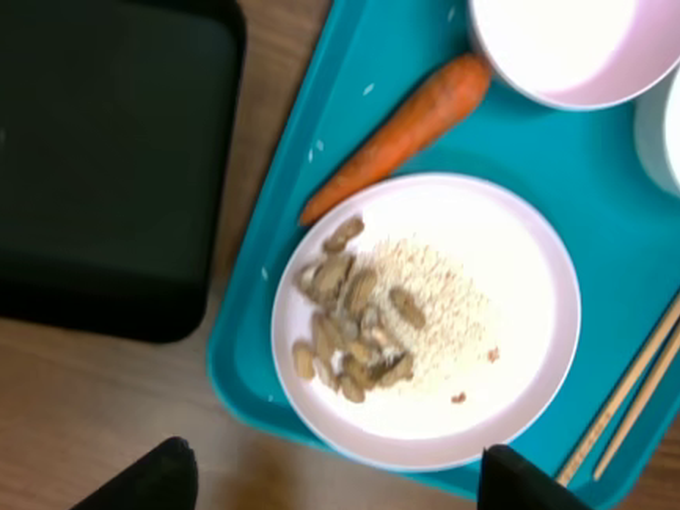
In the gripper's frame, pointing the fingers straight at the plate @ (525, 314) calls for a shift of 4.6 inches to the right and 3.4 inches down.
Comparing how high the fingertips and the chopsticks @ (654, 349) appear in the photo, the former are lower.
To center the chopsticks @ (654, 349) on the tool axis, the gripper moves 8.2 inches to the right and 4.5 inches down.
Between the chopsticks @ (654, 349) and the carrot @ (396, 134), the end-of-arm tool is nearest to the carrot.
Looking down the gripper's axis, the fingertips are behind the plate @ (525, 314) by 8.2 inches.
